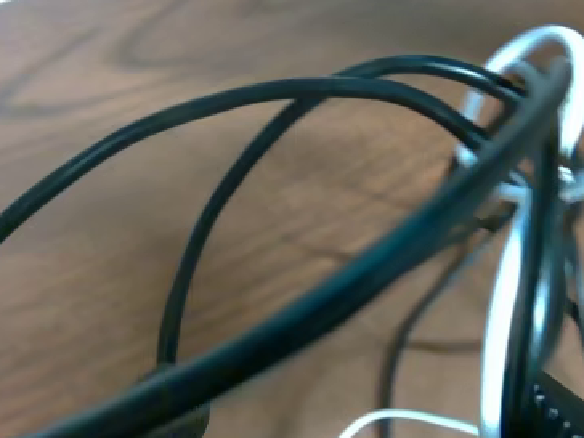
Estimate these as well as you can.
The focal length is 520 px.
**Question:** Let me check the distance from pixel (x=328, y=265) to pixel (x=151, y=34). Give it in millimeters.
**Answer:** 228 millimeters

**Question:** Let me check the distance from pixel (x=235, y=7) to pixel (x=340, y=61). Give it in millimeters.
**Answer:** 100 millimeters

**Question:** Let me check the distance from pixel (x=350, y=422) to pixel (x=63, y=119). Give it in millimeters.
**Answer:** 266 millimeters

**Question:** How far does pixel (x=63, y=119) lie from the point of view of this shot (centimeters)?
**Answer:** 36.2 centimeters

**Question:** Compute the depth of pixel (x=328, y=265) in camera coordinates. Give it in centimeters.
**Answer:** 30.7 centimeters

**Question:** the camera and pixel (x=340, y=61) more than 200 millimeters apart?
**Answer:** Yes

